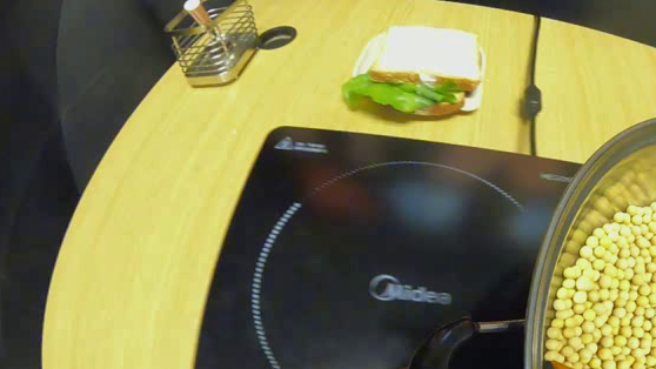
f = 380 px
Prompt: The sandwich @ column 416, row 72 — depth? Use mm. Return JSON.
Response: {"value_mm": 329}

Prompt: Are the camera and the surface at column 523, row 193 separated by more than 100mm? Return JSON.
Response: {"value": true}

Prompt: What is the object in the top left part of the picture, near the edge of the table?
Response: A small metal wire basket

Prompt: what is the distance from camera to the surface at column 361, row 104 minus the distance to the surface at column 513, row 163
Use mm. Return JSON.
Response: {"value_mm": 127}

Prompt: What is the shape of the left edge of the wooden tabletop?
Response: The left edge of the tabletop is curved.

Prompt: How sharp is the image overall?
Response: Somewhat blurry

